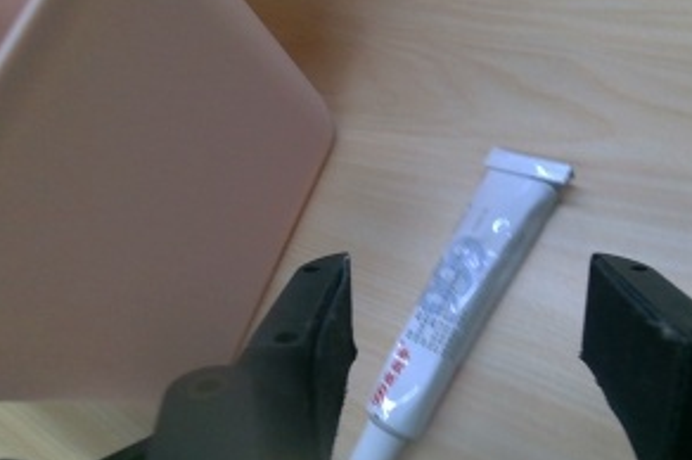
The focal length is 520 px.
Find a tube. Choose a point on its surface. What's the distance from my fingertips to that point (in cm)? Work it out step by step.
Where the fingertips would meet: at (464, 290), depth ≈ 11.2 cm
Tube: at (456, 297), depth ≈ 18.3 cm
Ahead = object depth − fingertip depth = 18.3 − 11.2 = 7.1 cm
Right of the fingertips ≈ 0.3 cm
Down from the fingertips ≈ 0.7 cm
Distance = √(ahead² + right² + down²) = √(7.1² + 0.3² + 0.7²) = 7.1 cm
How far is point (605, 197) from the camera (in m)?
0.192
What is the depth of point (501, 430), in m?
0.179
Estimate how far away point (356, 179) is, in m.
0.229
